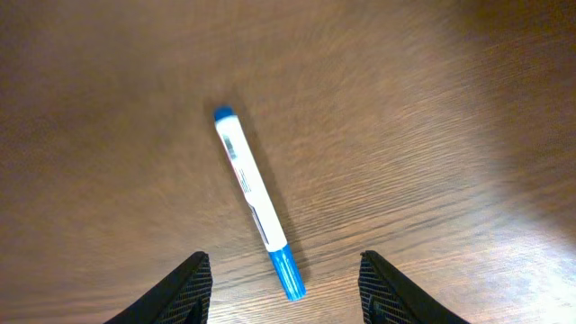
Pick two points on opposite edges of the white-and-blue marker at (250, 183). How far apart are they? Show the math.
Physical size ≈ 14.0 cm
Edge pixels: (220, 107), (297, 300)
Size in pixels = √((297 - 220)² + (300 - 107)²) = 208 px
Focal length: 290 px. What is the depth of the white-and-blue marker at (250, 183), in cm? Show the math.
Distance from the camera = focal length · physical size / size in pixels = 290 · 14.0 / 208 = 19.5 cm
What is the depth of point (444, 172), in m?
0.193
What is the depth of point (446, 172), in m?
0.192
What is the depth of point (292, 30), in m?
0.192
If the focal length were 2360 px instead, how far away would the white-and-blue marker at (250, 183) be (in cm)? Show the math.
Distance from the camera = focal length · physical size / size in pixels = 2360 · 14.0 / 208 = 158.8 cm
